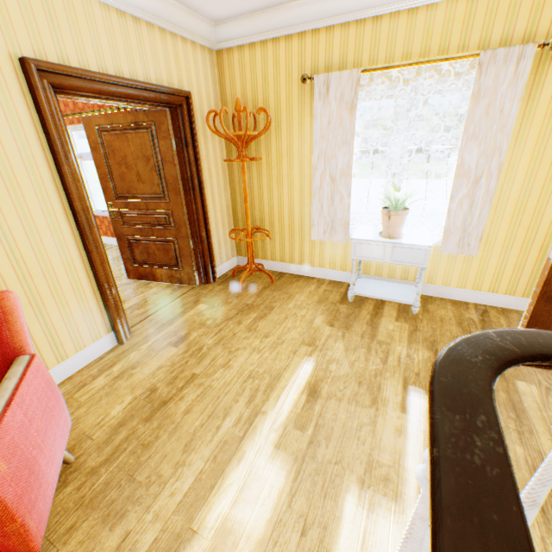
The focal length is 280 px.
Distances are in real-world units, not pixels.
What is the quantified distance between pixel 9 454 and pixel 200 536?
0.99 m

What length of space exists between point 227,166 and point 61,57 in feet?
7.26

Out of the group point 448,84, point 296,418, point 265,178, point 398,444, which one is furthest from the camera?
point 265,178

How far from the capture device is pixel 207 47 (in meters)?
3.40

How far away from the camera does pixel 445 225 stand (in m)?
3.10

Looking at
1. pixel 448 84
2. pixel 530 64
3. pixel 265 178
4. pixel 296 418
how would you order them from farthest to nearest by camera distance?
pixel 265 178
pixel 448 84
pixel 530 64
pixel 296 418

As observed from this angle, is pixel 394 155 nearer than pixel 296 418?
No

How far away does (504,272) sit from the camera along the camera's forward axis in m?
3.13

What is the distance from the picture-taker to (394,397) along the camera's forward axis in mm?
2178

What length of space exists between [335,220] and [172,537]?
3297mm

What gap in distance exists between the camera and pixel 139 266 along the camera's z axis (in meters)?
4.25

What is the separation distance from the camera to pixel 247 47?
3363 mm

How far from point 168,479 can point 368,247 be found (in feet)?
8.78

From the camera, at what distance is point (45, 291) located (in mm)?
2250

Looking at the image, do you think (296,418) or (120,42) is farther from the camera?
(120,42)

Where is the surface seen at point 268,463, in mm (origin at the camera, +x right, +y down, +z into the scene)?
(-47, 1194, 1757)

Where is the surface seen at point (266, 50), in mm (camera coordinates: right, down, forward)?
(-118, -2688, 3289)

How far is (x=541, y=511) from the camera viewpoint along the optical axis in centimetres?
148

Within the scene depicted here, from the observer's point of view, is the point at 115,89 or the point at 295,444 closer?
the point at 295,444

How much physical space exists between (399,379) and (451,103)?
240 feet

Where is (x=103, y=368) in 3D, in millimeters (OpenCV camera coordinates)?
(-1615, 870, 2590)

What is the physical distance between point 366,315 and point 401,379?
3.25 feet

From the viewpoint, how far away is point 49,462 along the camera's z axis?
1354mm
